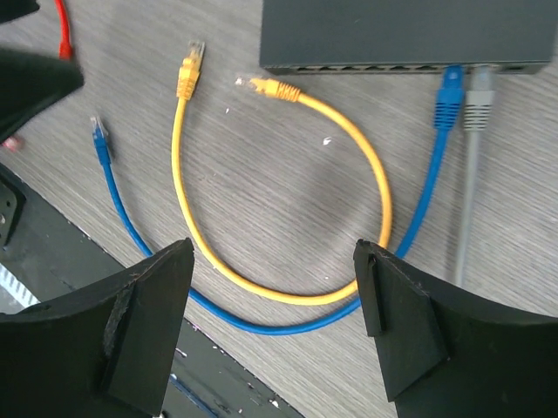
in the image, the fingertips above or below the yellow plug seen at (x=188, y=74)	below
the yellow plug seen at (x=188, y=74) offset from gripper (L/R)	left 6.6 cm
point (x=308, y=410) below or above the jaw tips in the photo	below
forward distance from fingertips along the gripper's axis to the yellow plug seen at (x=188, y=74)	15.6 cm
